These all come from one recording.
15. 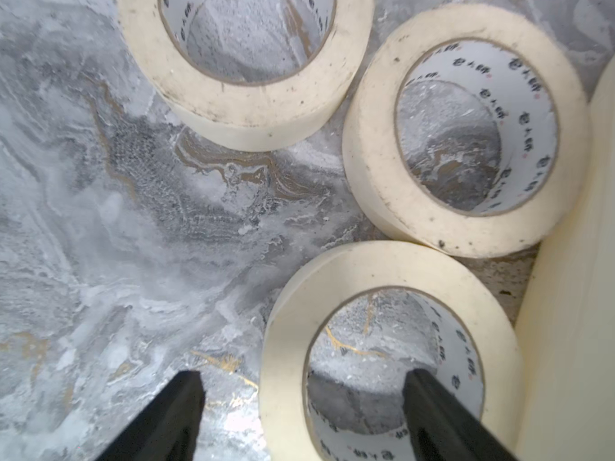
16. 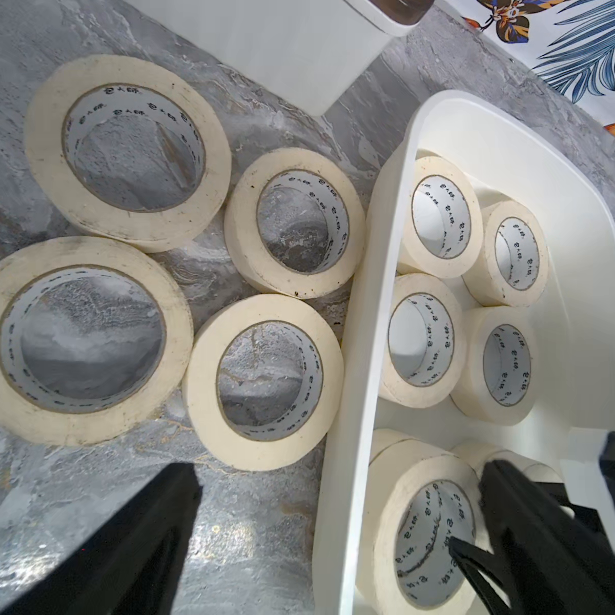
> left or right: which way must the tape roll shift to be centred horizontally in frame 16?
right
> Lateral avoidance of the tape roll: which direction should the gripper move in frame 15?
left
